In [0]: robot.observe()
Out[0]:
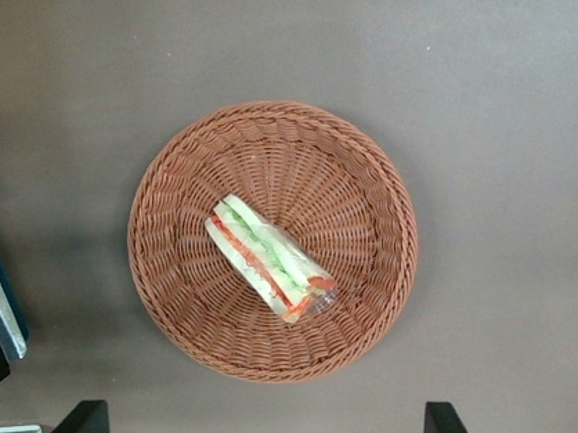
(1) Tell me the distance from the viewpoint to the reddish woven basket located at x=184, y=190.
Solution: Approx. 22.8 in.
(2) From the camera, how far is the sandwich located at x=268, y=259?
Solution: Approx. 19.8 in.
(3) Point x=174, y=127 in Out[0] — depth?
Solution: Approx. 22.8 in.
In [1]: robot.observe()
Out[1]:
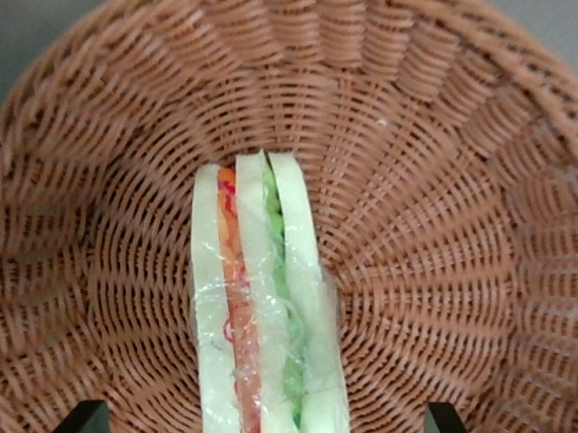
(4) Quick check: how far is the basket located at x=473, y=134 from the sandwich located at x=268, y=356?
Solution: Approx. 5.4 in.
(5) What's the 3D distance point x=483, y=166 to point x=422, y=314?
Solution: Approx. 3.0 in.
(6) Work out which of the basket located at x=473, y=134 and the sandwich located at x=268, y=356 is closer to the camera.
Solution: The sandwich.
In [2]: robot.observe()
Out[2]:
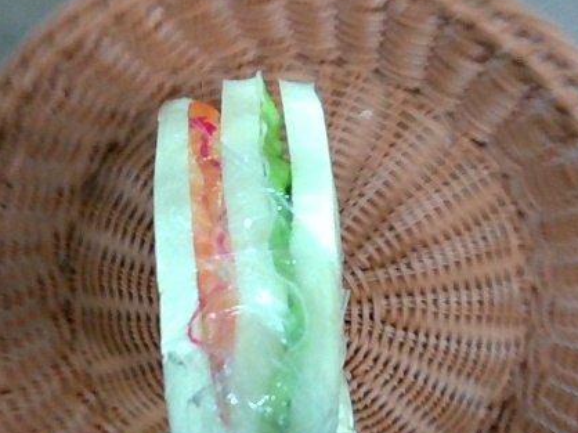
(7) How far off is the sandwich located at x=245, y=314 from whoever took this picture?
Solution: Approx. 4.5 in.
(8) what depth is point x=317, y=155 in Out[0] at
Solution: Approx. 22.2 in.
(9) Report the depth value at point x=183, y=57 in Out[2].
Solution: Approx. 9.0 in.
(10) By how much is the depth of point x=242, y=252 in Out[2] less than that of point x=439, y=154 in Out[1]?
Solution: 5.1 in.
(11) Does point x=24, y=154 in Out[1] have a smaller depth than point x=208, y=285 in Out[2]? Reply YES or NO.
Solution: NO.
